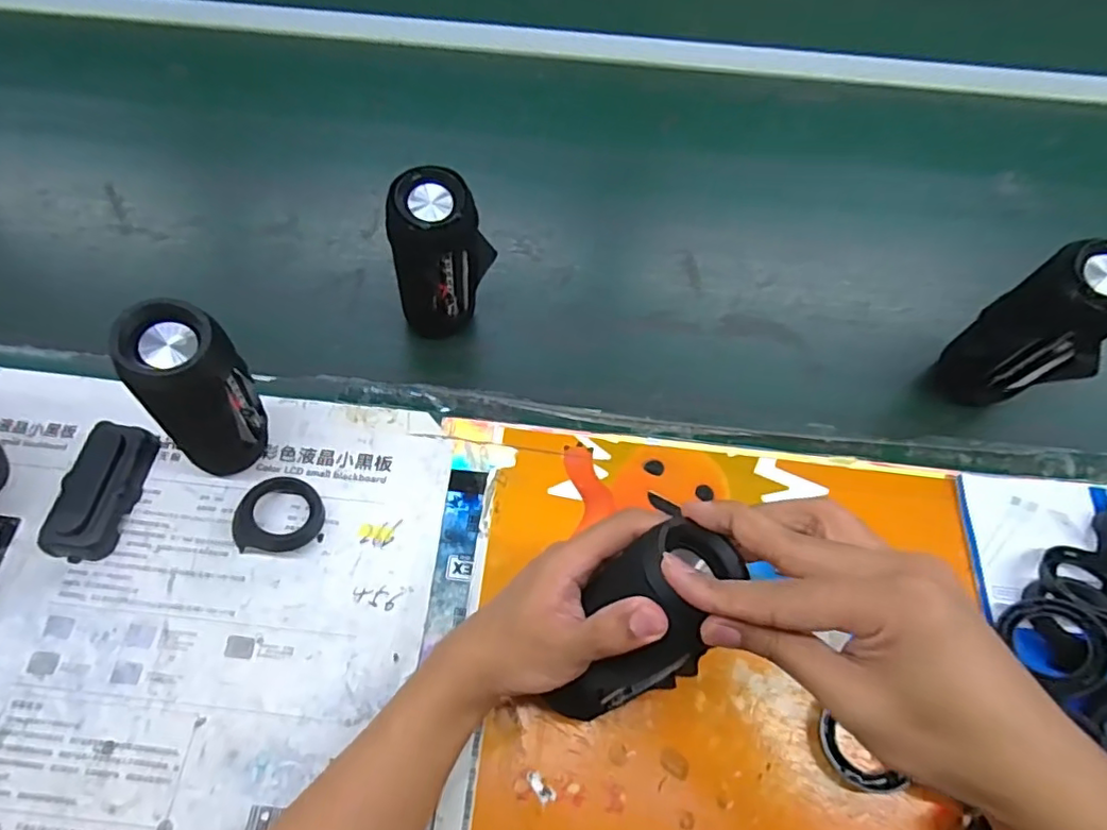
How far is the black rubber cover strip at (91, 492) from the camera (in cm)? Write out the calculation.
Opposite edges: (136, 427), (68, 561)
Real size ≈ 11.6 cm
Size in pixels = √((136 - 68)² + (561 - 427)²) = 150 px
Focal length ≈ 620 px
Distance from the camera = focal length · real size / size in pixels = 620 · 11.6 / 150 = 47.9 cm
